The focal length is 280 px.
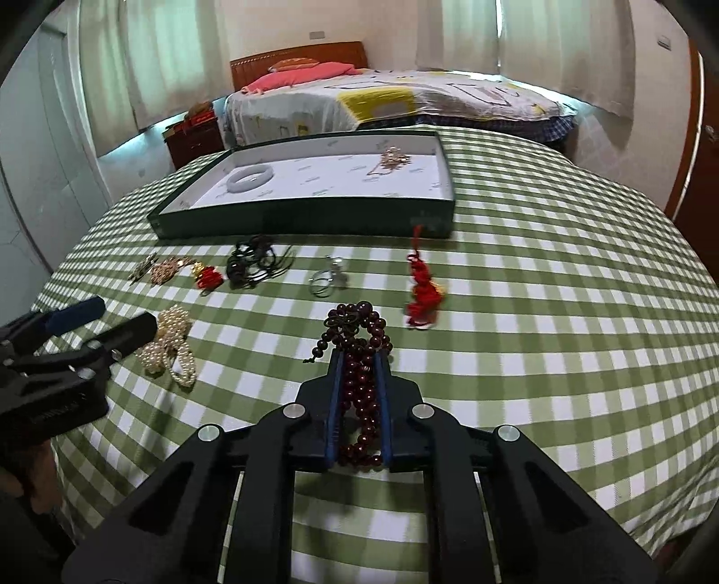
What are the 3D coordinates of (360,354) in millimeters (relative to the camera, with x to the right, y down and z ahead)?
(0, 27, 115)

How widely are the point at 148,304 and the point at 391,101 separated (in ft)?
2.25

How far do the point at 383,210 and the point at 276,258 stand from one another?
9.3 cm

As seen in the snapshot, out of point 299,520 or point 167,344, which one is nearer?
point 299,520

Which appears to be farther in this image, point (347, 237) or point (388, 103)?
point (388, 103)

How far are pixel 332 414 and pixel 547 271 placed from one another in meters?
0.19

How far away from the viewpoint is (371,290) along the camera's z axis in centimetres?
18.4

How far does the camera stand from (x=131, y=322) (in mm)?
112

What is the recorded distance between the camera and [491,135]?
0.48 m

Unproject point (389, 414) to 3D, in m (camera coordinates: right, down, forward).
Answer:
(0.008, 0.036, 0.073)

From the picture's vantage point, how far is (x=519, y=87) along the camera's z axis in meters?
1.06

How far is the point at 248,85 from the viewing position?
1.74m

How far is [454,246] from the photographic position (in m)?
0.21

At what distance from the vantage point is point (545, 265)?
18.5cm

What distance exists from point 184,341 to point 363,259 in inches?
5.69

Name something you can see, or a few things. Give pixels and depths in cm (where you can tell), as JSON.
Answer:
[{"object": "dark green tray", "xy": [288, 223], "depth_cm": 23.0}, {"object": "dark red bead bracelet", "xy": [360, 346]}, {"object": "red tassel charm", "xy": [423, 292], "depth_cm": 16.4}, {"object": "pearl strand", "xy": [173, 344]}, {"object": "silver ring", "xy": [326, 279]}, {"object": "pale jade bangle", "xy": [250, 179]}]

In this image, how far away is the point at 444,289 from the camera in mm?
179

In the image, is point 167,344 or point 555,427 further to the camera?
point 167,344
